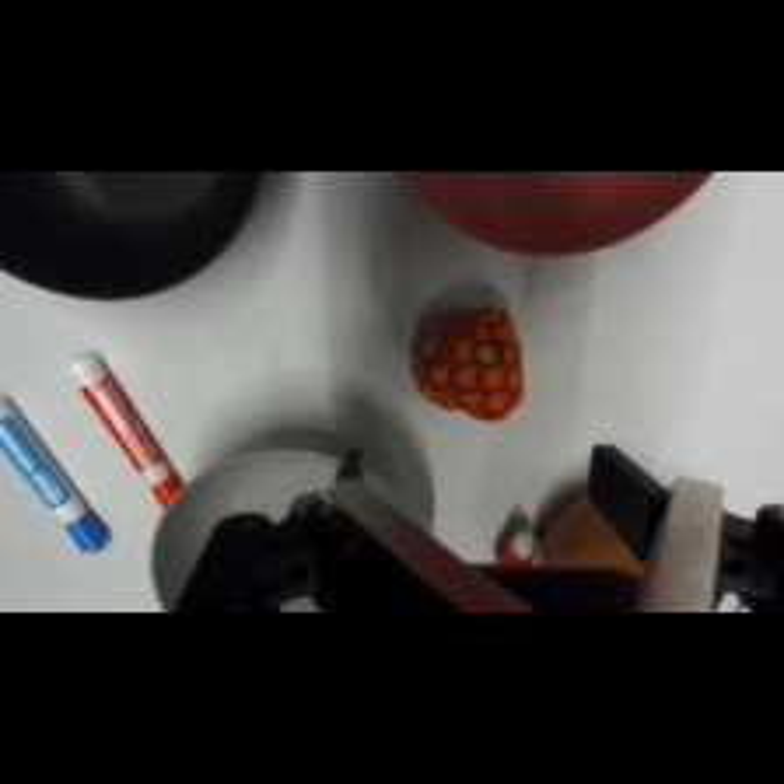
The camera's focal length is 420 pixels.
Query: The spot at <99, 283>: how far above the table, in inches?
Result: About 2.1 in
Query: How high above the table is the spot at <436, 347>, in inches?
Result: About 1.8 in
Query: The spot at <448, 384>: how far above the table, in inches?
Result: About 2.1 in
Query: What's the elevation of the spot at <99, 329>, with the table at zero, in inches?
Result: About 0.0 in
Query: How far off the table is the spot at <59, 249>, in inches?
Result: About 1.4 in
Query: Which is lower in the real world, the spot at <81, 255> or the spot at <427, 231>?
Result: The spot at <427, 231>
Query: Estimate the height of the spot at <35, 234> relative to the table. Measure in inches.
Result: About 1.4 in
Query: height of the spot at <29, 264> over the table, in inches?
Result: About 2.2 in
